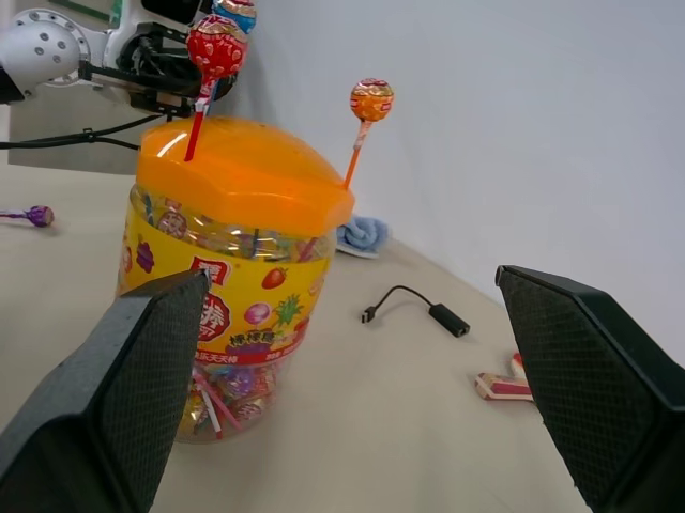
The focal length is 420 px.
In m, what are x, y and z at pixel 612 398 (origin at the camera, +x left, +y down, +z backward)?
(-0.043, 0.022, -0.063)

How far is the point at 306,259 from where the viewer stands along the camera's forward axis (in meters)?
0.267

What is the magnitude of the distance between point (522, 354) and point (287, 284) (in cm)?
18.8

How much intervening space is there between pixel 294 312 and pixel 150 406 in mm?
217

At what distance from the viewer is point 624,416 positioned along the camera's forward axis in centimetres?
6.1

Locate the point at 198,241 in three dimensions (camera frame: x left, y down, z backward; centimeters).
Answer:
(7.8, -0.8, -24.3)

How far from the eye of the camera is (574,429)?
7.2cm

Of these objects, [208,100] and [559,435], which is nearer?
[559,435]

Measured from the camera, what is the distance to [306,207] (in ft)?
0.817

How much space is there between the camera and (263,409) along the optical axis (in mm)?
325

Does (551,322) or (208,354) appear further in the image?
(208,354)

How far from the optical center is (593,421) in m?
0.067

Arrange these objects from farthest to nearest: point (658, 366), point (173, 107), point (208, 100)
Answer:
1. point (173, 107)
2. point (208, 100)
3. point (658, 366)

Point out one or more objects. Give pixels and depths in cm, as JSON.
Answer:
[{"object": "purple lollipop", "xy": [33, 215], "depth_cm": 48.2}]

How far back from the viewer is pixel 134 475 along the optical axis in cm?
6.3

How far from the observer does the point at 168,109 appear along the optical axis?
0.351 m

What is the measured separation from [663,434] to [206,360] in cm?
25.3

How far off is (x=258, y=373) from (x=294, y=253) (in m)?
0.099
